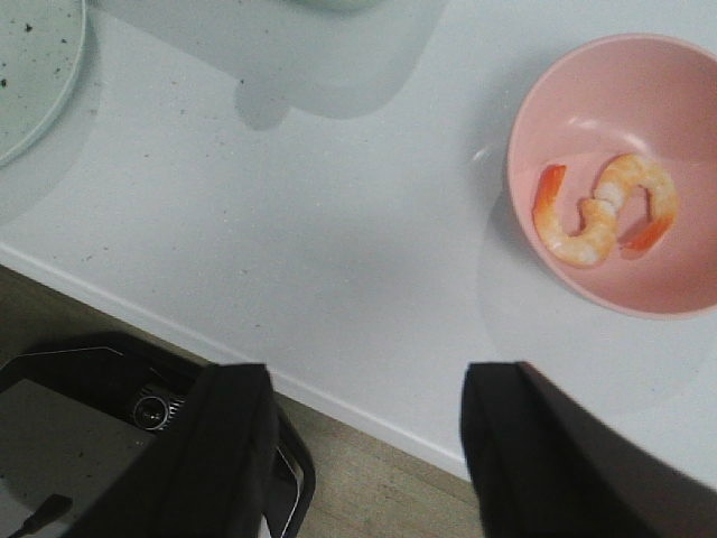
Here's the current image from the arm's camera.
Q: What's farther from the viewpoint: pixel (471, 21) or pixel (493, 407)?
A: pixel (471, 21)
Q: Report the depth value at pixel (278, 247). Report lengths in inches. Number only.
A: 11.5
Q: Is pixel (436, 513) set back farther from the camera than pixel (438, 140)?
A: yep
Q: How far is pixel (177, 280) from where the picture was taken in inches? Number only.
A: 11.2
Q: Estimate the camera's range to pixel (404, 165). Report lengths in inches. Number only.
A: 12.1
